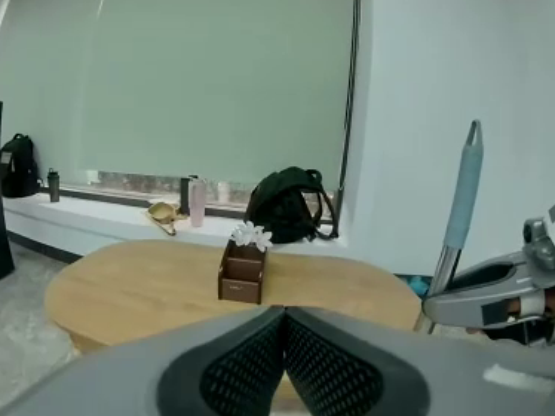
Question: I'm about to grab the brown box near (241, 265). How wide is it? Report lengths in inches. Leave out the unit.
Answer: 4.1

